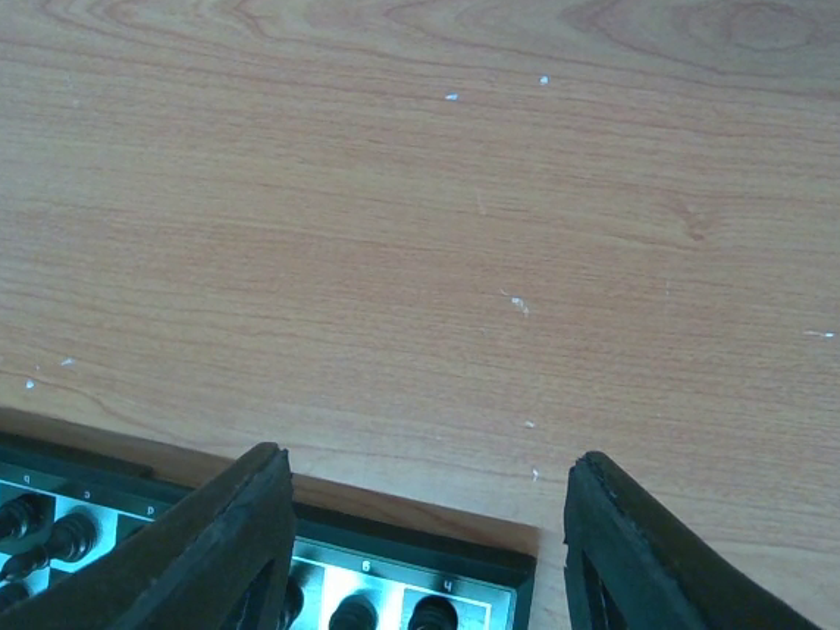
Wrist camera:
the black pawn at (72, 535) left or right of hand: left
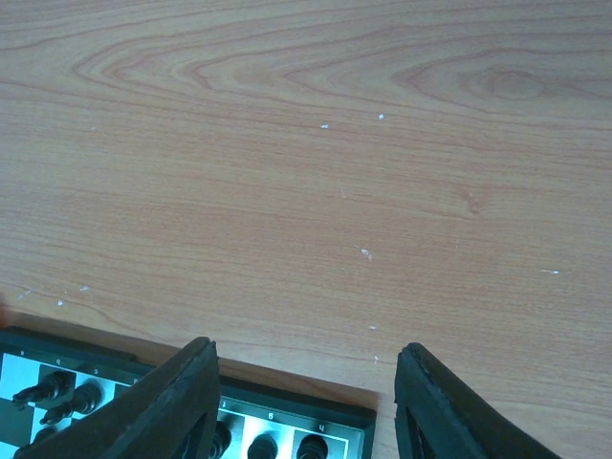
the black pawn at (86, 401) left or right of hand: left
